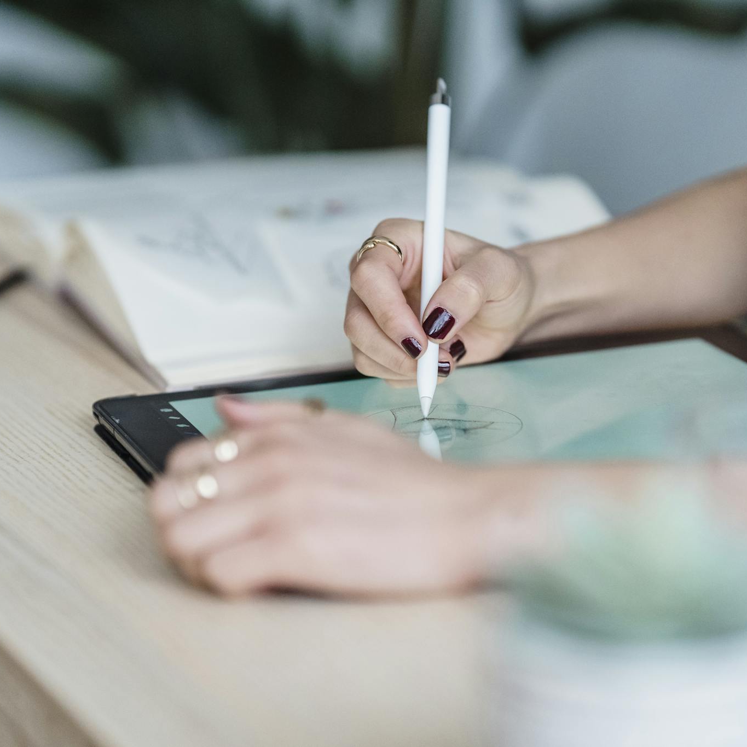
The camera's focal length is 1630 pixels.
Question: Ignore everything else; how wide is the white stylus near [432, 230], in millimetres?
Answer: approx. 8 millimetres

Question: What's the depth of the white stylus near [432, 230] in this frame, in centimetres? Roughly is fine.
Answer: approx. 79 centimetres

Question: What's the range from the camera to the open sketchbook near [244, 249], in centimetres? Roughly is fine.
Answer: approx. 98 centimetres

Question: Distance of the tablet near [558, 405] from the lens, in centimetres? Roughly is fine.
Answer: approx. 78 centimetres

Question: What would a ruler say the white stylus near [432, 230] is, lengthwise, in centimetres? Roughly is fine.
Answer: approx. 16 centimetres

